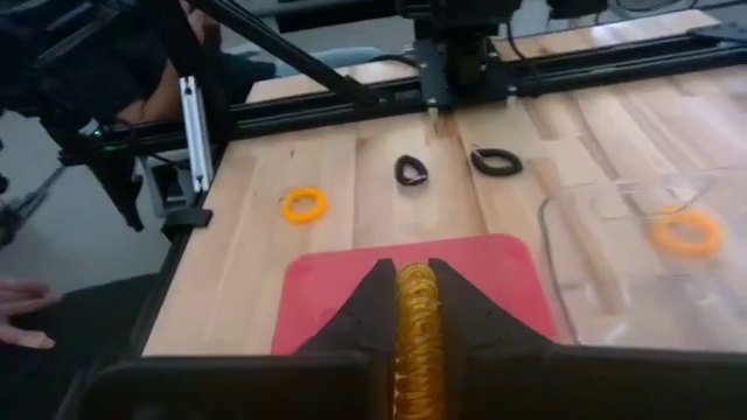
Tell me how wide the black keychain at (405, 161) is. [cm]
3.7 centimetres

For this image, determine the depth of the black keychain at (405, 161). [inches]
18.2 inches

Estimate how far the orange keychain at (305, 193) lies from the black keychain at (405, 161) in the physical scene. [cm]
12.8 centimetres

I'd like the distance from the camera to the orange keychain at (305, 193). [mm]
458 millimetres

